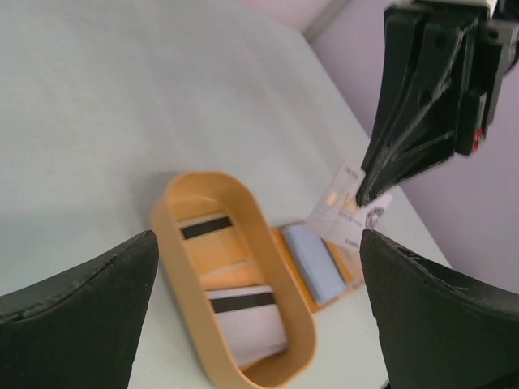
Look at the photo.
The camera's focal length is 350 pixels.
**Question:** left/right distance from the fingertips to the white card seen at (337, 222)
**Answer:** Right: 5.4 cm.

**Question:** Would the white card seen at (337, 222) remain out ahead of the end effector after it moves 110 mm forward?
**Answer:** No.

